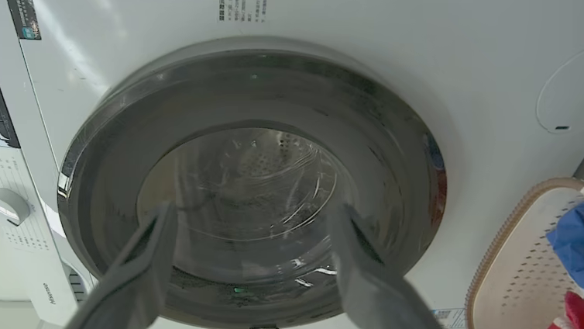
The surface at [154, 25] — depth? Roughly is fine. Around 15 inches.
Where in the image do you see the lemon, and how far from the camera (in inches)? No lemon in view.
